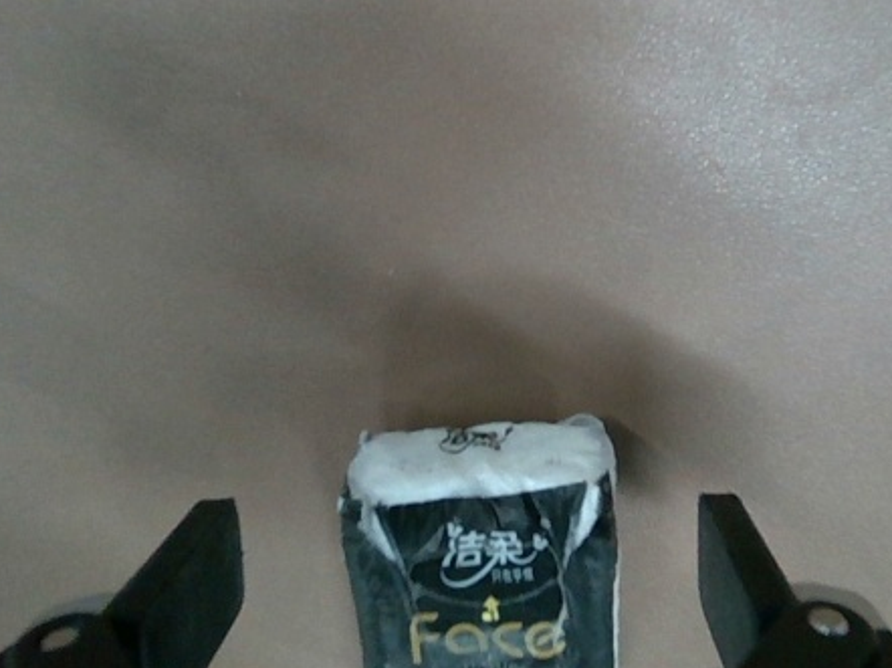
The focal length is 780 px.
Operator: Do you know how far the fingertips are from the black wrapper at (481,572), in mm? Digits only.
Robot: 25
